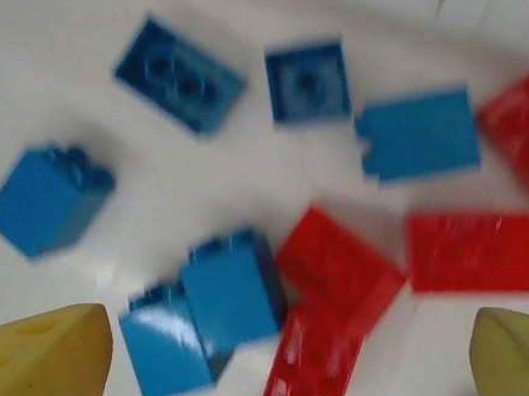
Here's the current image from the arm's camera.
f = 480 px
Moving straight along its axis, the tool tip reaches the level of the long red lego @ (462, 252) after 8.1 cm.
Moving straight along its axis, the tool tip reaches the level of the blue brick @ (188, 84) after 12.7 cm.
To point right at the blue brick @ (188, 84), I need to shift 4.4 cm to the left and 0.9 cm up.
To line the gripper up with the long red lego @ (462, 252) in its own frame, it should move 6.7 cm to the right and 4.4 cm down.
